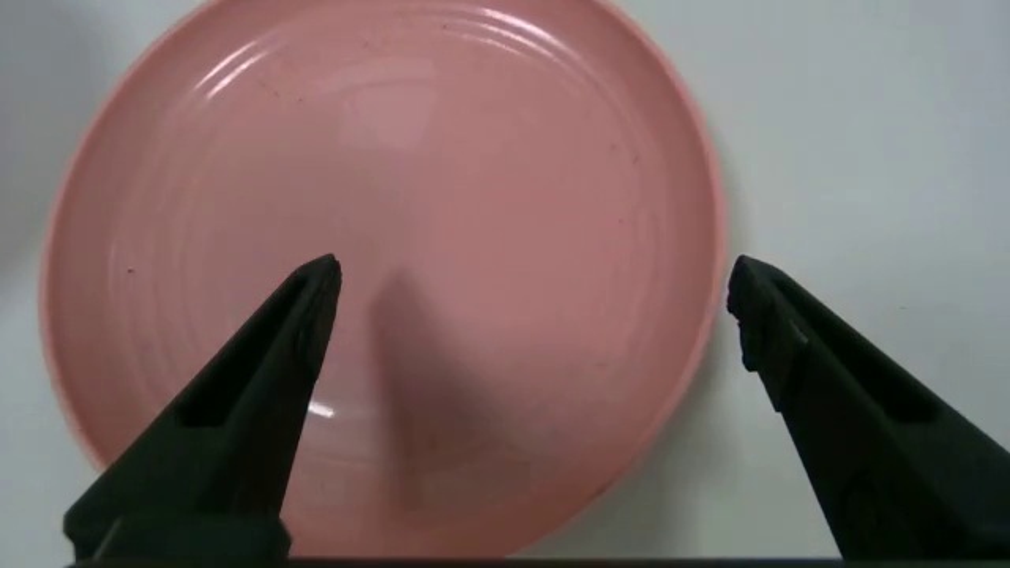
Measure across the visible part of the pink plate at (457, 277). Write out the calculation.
Real size ~ 17.4 cm
Endpoints: (44, 277), (720, 277)
Apparent size = 720 - 44 = 676 px
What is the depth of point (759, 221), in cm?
14.3
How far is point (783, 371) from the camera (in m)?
0.096
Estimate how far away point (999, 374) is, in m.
0.127
